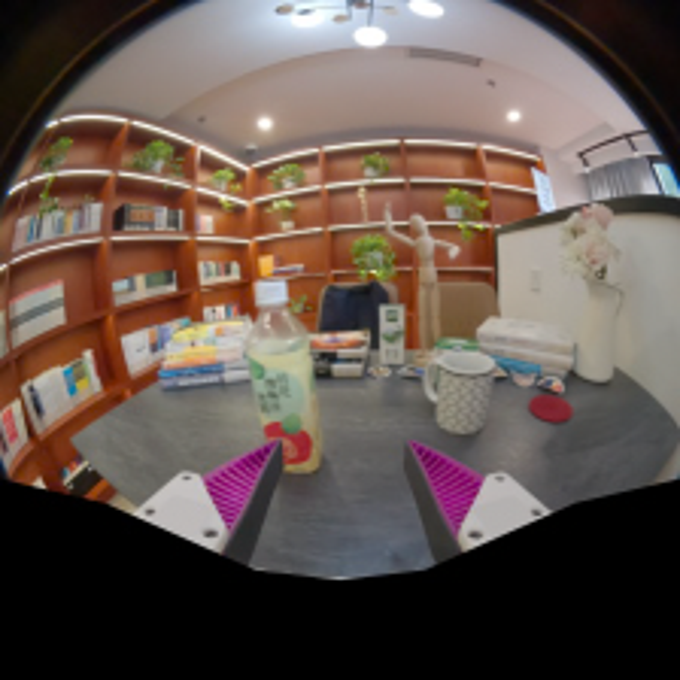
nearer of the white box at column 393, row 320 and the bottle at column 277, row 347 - the bottle
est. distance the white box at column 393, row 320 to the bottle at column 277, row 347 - 375 mm
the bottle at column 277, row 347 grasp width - 60 mm
